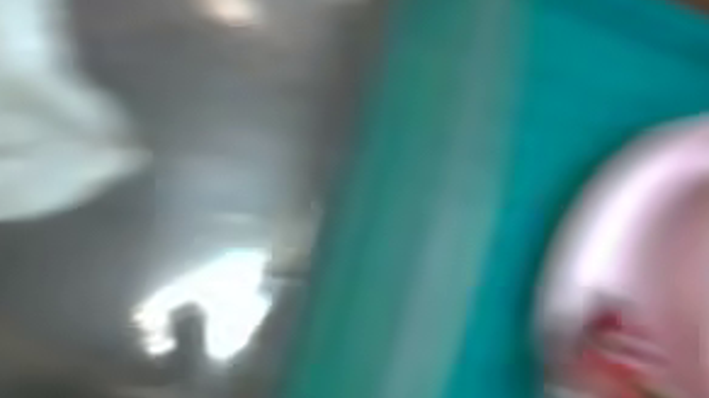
**Question:** Estimate depth: point (508, 8). (in mm)
**Answer:** About 189 mm from the camera.

**Question:** depth from camera for point (647, 234)
(in mm)
**Answer:** That's 302 mm.

**Question:** Determine the distance from point (88, 207) to point (333, 103). (in mm)
**Answer:** Roughly 89 mm in a straight line.

**Question:** depth of point (88, 207)
(in mm)
**Answer:** Depth: 248 mm.

